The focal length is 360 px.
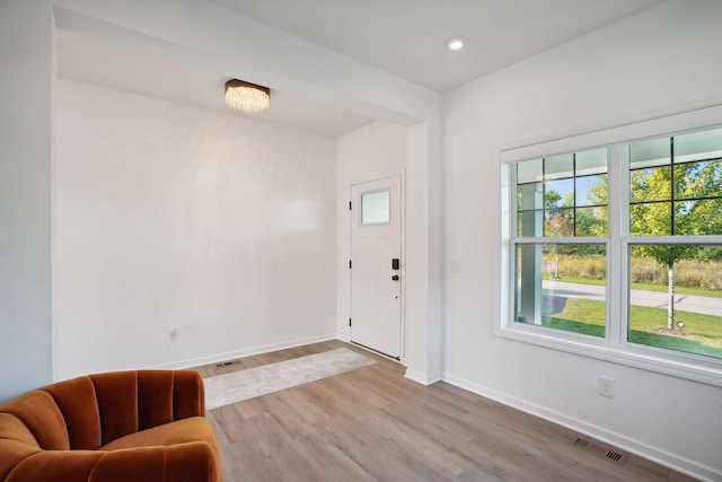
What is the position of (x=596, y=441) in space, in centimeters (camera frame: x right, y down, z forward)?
(155, 133, 235)

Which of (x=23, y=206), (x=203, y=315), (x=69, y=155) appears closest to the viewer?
(x=23, y=206)

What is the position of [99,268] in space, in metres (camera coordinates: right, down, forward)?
(-2.42, 0.25, 3.30)

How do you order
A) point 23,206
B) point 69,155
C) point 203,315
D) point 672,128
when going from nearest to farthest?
point 23,206
point 672,128
point 69,155
point 203,315

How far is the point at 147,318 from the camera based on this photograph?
11.6 feet

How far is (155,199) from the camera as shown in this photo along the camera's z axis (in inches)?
141

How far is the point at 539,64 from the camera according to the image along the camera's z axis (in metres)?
2.73

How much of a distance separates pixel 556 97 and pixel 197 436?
3.12 metres

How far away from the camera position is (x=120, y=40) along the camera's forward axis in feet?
6.57

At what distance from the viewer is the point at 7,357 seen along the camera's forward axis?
62.3 inches

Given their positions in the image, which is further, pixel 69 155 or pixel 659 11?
pixel 69 155

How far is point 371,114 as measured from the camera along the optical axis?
3.21 m

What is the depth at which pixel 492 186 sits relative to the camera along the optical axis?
9.94ft

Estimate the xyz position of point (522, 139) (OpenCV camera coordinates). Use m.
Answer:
(1.28, -0.81, 2.82)

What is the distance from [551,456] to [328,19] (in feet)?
10.2

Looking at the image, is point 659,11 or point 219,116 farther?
point 219,116

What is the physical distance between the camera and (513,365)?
2.89 meters

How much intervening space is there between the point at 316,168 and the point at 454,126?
2.00m

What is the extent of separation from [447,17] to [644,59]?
125 centimetres

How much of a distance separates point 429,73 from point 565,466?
2.99 m

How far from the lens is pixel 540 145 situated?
2721 mm

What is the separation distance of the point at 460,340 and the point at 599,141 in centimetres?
195

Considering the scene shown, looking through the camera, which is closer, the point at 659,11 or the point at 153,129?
the point at 659,11
